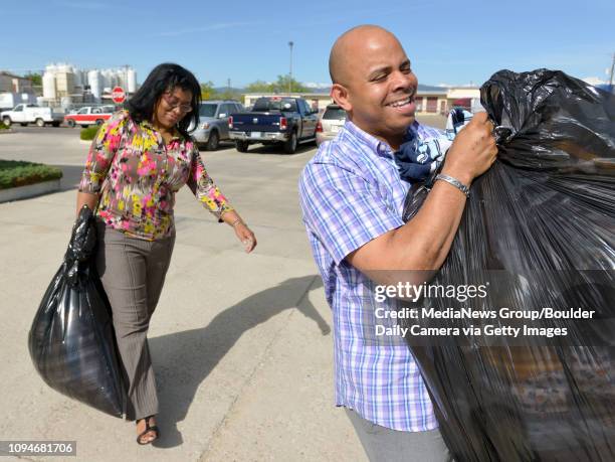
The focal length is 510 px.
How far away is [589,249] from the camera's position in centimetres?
103

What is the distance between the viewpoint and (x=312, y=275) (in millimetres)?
4672

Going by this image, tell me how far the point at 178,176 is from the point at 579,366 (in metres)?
2.03

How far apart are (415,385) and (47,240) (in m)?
5.16

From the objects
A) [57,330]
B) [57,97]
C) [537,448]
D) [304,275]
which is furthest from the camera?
[57,97]

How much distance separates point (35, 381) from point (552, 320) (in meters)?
2.80

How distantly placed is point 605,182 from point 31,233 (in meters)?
5.88

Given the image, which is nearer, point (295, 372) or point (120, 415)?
point (120, 415)

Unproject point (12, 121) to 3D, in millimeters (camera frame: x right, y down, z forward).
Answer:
(-18226, -6769, 31797)

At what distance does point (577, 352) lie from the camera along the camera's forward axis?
3.41 feet

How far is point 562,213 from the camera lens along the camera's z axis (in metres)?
1.08

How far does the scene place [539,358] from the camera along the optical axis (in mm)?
1052

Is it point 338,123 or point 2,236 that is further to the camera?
point 338,123

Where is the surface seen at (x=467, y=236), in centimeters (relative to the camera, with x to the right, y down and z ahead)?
(35, 1, 112)

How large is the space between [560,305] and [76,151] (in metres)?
16.8

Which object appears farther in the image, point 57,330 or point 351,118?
point 57,330

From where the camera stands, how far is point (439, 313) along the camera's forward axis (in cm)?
113

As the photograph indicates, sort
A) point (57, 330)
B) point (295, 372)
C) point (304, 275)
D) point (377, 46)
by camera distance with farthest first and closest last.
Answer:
1. point (304, 275)
2. point (295, 372)
3. point (57, 330)
4. point (377, 46)

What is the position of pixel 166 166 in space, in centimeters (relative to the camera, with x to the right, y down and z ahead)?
(-68, -31, 249)

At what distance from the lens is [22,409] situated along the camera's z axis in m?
2.64

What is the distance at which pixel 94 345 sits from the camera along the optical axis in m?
2.24

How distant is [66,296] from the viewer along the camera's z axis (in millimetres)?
2262

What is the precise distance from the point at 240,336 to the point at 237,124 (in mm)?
12215
